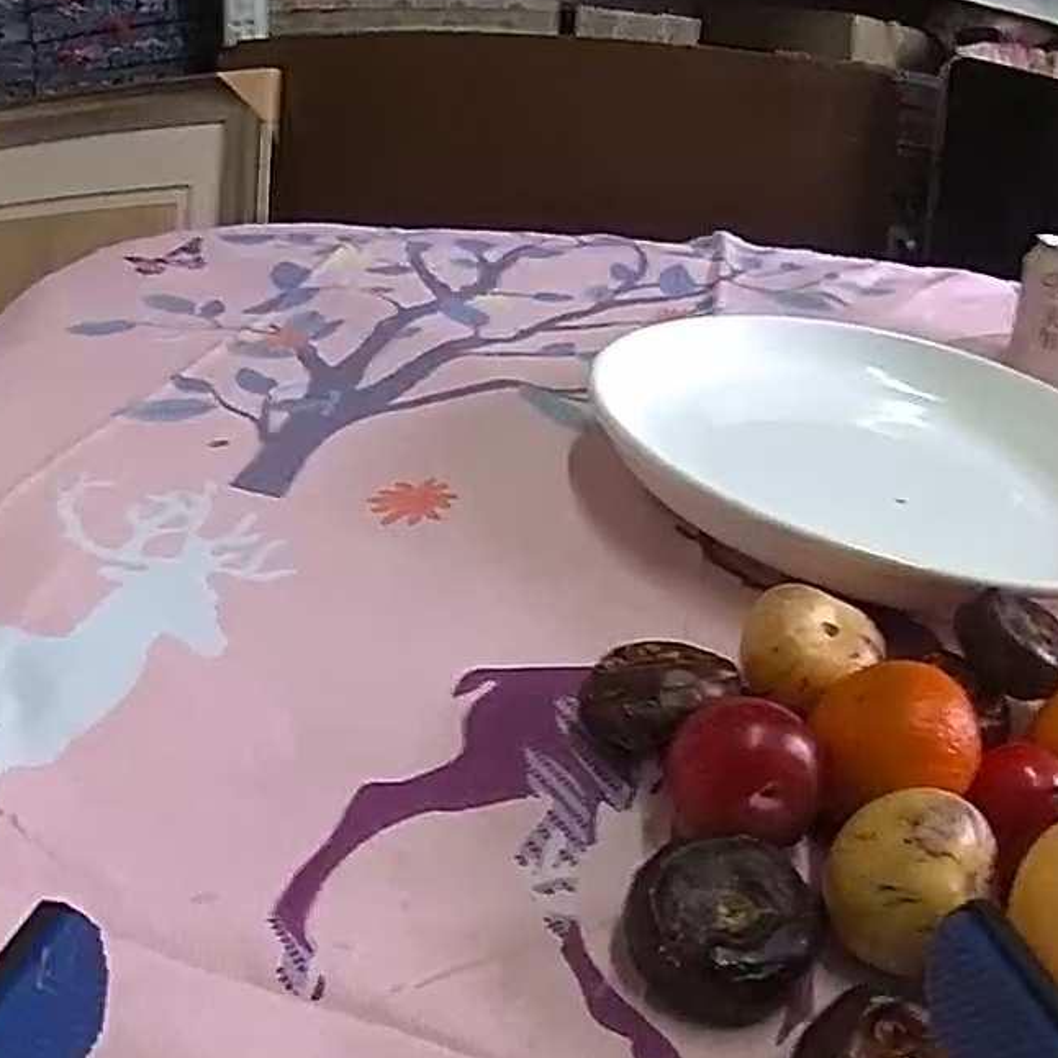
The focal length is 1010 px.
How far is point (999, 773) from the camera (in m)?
0.231
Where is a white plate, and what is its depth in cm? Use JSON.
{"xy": [888, 467], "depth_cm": 41.0}
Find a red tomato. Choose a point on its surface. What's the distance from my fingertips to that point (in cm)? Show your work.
Where the fingertips would meet: pixel (512, 896), depth ≈ 13.1 cm
Red tomato: pixel (742, 764), depth ≈ 22.1 cm
Forward = object depth - fingertip depth = 22.1 - 13.1 = 9.0 cm
Right of the fingertips ≈ 5.1 cm
Down from the fingertips ≈ -0.6 cm
Total distance = sqrt(forward^2 + right^2 + down^2) = sqrt(9.0^2 + 5.1^2 + (-0.6)^2) = 10.4 cm
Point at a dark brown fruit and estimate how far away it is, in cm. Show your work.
Pixel: (642, 688)
Edges: (590, 735), (703, 651)
Span in the image = sqrt((703 - 590)^2 + (735 - 651)^2) = 141 px
True span ≈ 3.7 cm
Depth = focal length * true span / span in the image = 1010 * 3.7 / 141 = 26.5 cm
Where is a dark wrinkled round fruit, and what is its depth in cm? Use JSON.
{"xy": [724, 917], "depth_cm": 19.8}
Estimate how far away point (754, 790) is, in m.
0.219
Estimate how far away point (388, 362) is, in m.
0.493
